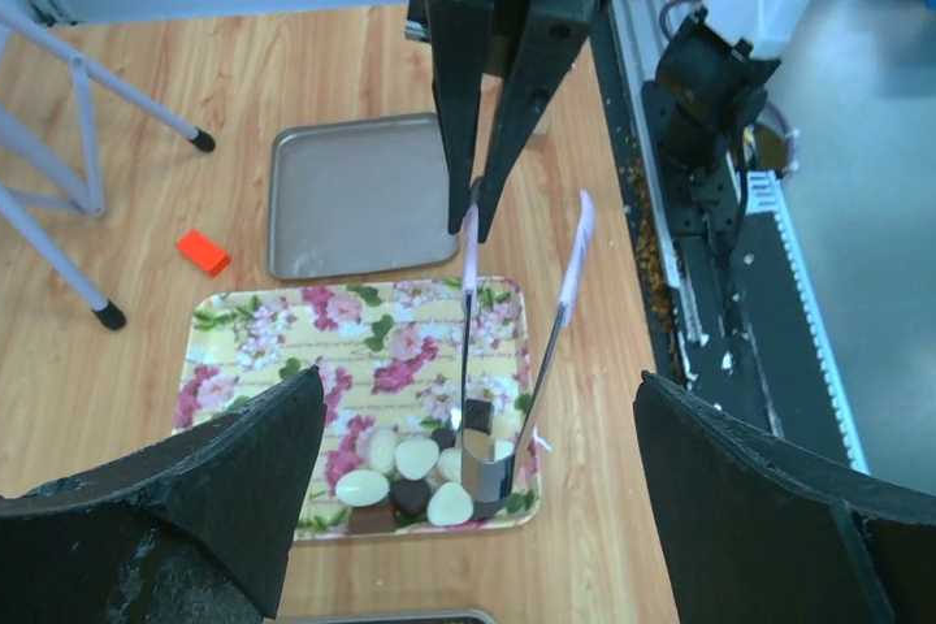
Tell me whether the floral tray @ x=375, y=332 sits left of the fingers. -> yes
fingers to the chocolate @ x=371, y=520 how far
(Unit: mm) -> 311mm
How far forward must the end effector still travel before its fingertips come level with the floral tray in mm? -> 225mm
